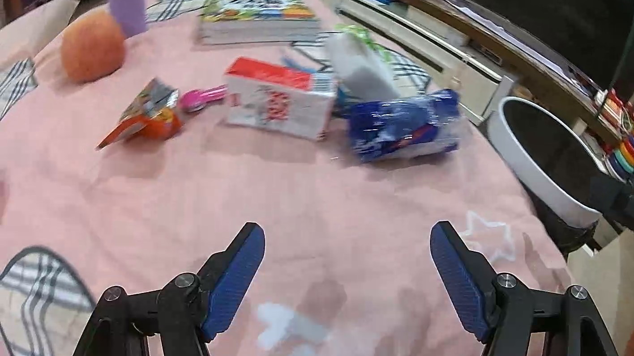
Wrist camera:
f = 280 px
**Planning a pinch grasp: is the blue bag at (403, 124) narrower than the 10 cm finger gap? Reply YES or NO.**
YES

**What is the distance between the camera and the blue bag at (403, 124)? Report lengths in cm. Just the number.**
20.3

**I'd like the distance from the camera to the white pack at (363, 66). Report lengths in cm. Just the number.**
20.9

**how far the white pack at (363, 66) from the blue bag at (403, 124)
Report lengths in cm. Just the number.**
5.5

